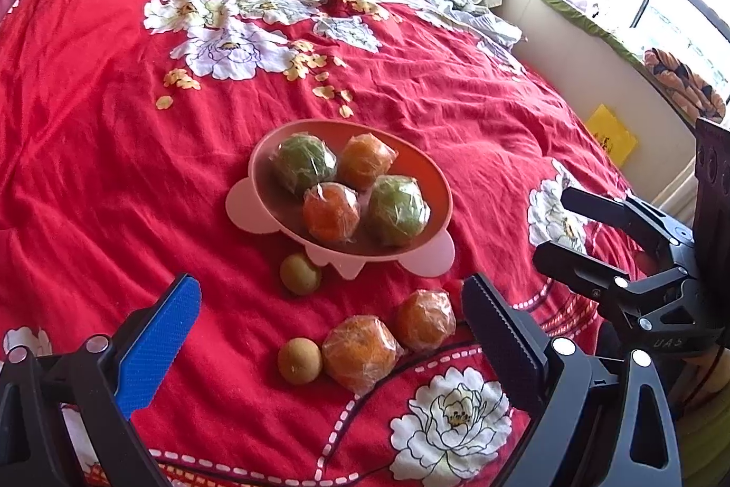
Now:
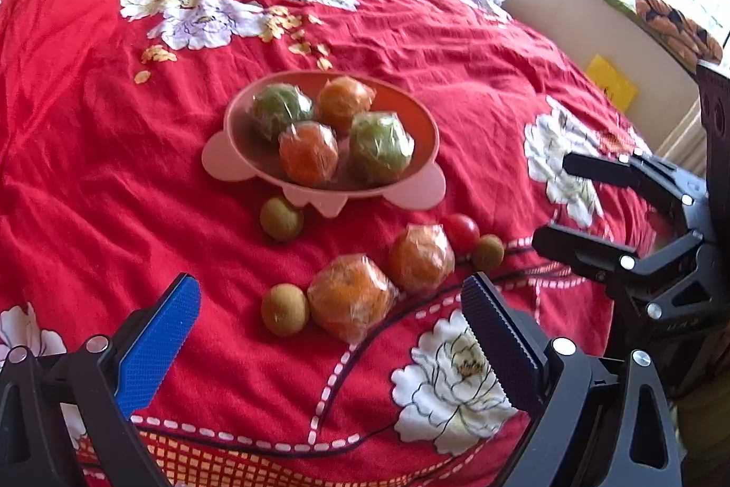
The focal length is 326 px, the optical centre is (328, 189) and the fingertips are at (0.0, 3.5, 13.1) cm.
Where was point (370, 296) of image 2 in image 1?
[380, 356]
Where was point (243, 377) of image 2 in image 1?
[259, 421]
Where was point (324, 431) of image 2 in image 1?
[329, 469]
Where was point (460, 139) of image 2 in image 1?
[469, 203]
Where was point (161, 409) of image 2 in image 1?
[180, 445]
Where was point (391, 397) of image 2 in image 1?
[390, 442]
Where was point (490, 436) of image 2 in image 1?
[470, 477]
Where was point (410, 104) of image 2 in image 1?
[427, 166]
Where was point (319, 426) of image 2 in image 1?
[324, 465]
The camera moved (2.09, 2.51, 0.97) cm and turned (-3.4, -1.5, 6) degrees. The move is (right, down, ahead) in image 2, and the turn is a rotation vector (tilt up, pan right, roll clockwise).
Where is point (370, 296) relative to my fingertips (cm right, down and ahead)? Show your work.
Match in image 1: (380, 356)
Lens distortion: too large to triangulate
Depth: about 15.4 cm
Right of the camera: about 2.0 cm
Down from the camera: about 5.3 cm
From the fingertips = (right, down, depth) - fingertips = (2.0, 5.3, 15.4) - (0.0, 3.5, 13.1) = (2.0, 1.8, 2.3) cm
Between the fingers? no
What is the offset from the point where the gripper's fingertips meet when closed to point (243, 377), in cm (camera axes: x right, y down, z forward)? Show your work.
Match in image 1: (259, 421)
Lens distortion: too large to triangulate
Depth: about 13.2 cm
Right of the camera: about -4.1 cm
Down from the camera: about 8.9 cm
From the fingertips = (right, down, depth) - fingertips = (-4.1, 8.9, 13.2) - (0.0, 3.5, 13.1) = (-4.1, 5.4, 0.1) cm
Between the fingers? no
